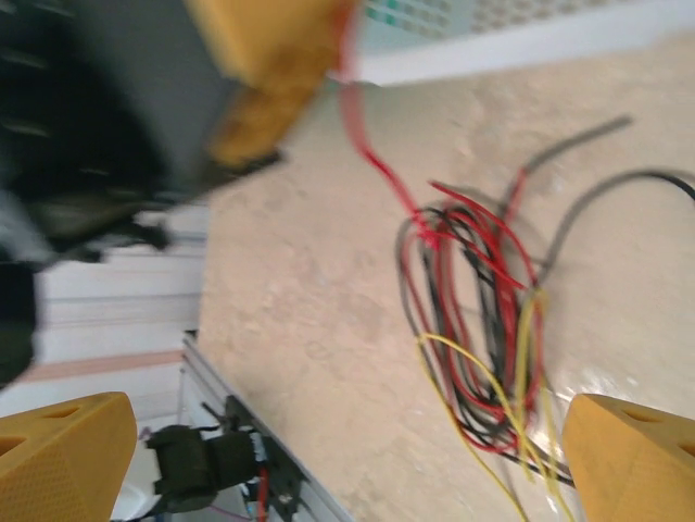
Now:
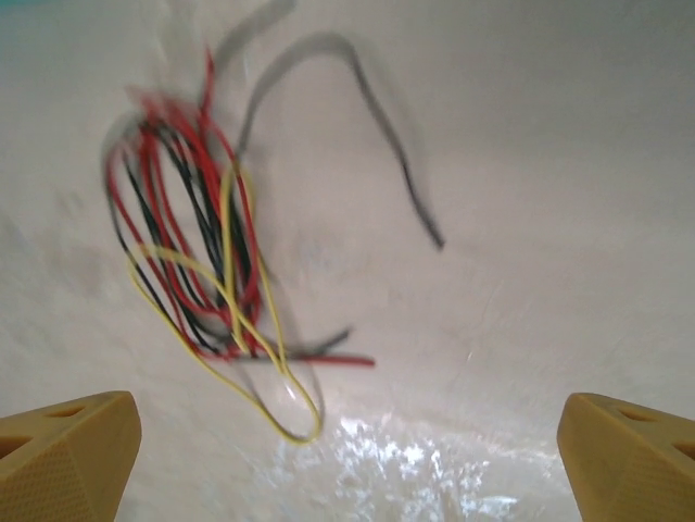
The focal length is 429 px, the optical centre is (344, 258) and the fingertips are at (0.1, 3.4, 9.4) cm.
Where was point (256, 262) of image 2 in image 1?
[537, 374]
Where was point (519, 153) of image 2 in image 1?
out of view
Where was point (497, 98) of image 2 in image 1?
out of view
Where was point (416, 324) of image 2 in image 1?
out of view
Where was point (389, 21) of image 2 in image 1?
out of view
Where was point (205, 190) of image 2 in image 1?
[495, 291]
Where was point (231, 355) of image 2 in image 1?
[495, 447]
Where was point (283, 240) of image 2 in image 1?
[571, 359]
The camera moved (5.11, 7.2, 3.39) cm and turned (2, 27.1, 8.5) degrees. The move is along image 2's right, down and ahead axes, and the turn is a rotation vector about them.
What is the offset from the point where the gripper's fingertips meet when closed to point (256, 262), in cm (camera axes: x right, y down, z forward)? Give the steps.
In image 1: (537, 374)
Lens distortion: small
Corrected for the turn = (537, 374) rotated by (-2, -27.1, -8.5) degrees = (338, 366)
Shift in y = 366 - 262 = 104 px
Pixels from centre = 366 - 258 = 108 px
Depth = (focal length * move down - pixels from centre * move ahead) / shift = (429 * 7.2 - 108 * 3.39) / 104 = (3088.8 - 366.12) / 104 = 2722.68 / 104 = 26.2 cm
Right of the camera = (x - centre x) * depth / focal length = (256 - 344) * 26.2 / 429 = -5.4 cm
Down from the camera = (y - centre y) * depth / focal length = (262 - 258) * 26.2 / 429 = 0.2 cm
From the fingertips = (right, down, depth) - fingertips = (-5.4, 0.2, 26.2) - (0.1, 3.4, 9.4) = (-5.5, -3.2, 16.8) cm
Between the fingers? no
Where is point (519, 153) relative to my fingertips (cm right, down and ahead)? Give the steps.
In image 1: out of view, so can't triangulate
Estimated depth ≈ 20.6 cm
Right of the camera = (x - centre x) * depth / focal length = (519 - 344) * 20.6 / 429 = 8.4 cm
Down from the camera = (y - centre y) * depth / focal length = (153 - 258) * 20.6 / 429 = -5.0 cm
From the fingertips = (right, down, depth) - fingertips = (8.4, -5.0, 20.6) - (0.1, 3.4, 9.4) = (8.3, -8.4, 11.2) cm
Between the fingers? no
